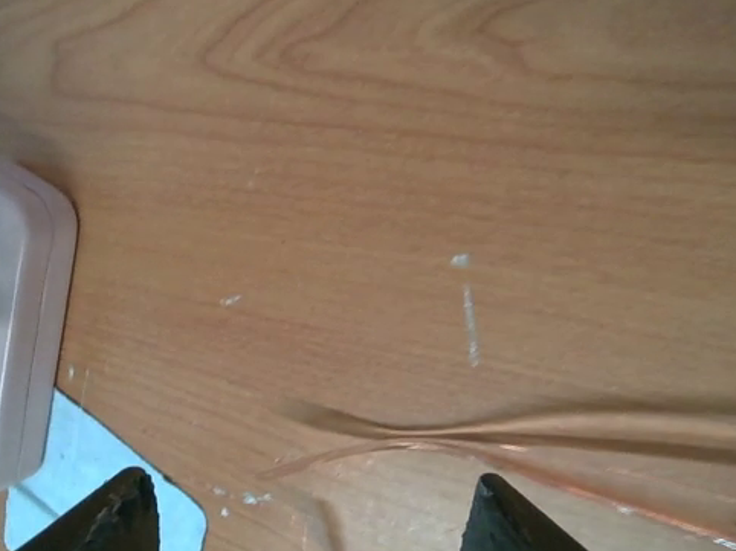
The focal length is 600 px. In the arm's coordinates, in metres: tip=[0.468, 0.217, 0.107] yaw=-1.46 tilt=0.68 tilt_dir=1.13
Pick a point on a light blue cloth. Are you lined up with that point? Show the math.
Light blue cloth: pixel (84, 454)
Where the gripper would land if lowered straight down: (498, 363)
Error right in the image ≈ -0.202 m
Error up in the image ≈ -0.077 m
Image right, in the arm's axes = (cos(yaw), sin(yaw)) = (cos(-1.46), sin(-1.46)) = (0.111, -0.994)
Image up, in the arm's axes = (-sin(yaw), cos(yaw)) = (0.994, 0.111)
Move = error right × image right + error up × image up = -0.202 × (0.111, -0.994) + (-0.077) × (0.994, 0.111) = (-0.099, 0.192) m
Target = tip + move = (0.468, 0.217) + (-0.099, 0.192) = (0.369, 0.409) m
Length of the move = √((-0.099)² + 0.192²) = 0.216 m
Lined up (within 0.02 m)? 0.216 ≥ 0.02, so no
